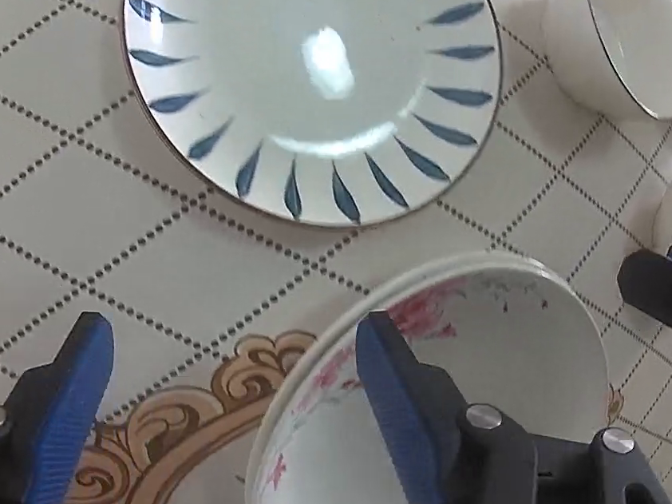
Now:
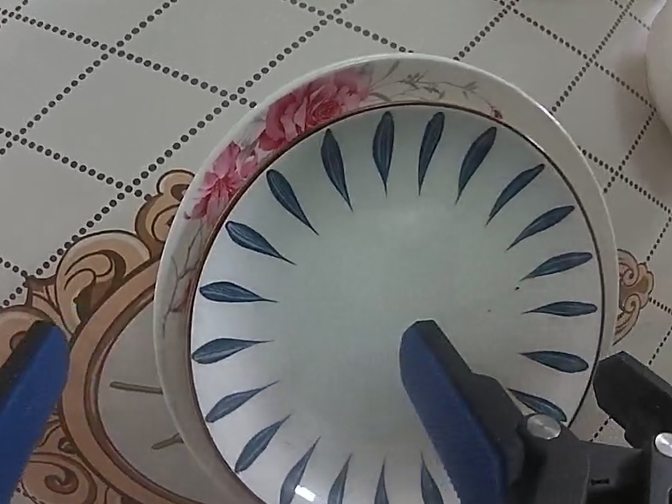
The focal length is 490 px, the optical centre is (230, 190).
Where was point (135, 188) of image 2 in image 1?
[212, 349]
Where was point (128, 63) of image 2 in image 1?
[209, 219]
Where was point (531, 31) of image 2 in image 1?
[572, 196]
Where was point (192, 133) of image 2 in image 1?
[273, 301]
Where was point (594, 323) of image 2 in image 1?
hidden
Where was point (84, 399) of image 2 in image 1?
out of view
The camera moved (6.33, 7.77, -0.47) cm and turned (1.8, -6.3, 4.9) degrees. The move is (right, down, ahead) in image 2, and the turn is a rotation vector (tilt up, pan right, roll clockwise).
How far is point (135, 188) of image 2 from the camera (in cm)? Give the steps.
Match in image 1: (212, 349)
Lens distortion: small
With the camera's turn undone = (212, 349) rotated by (-1.8, 6.3, -4.9) degrees = (281, 365)
Disparity in y = 365 - 188 = 177 px
Pixels from centre = 365 - 190 = 175 px
Depth = (focal length * move down - pixels from centre * move ahead) / disparity = (490 * 7.77 - 175 * (-0.47)) / 177 = (3807.3 - (-82.25)) / 177 = 3889.55 / 177 = 22.0 cm
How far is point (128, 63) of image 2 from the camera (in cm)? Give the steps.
Match in image 1: (209, 219)
Lens distortion: small
With the camera's turn undone = (209, 219) rotated by (-1.8, 6.3, -4.9) degrees = (266, 234)
Disparity in y = 234 - 63 = 171 px
Pixels from centre = 234 - 190 = 44 px
Depth = (focal length * move down - pixels from centre * move ahead) / disparity = (490 * 7.77 - 44 * (-0.47)) / 171 = (3807.3 - (-20.68)) / 171 = 3827.98 / 171 = 22.4 cm
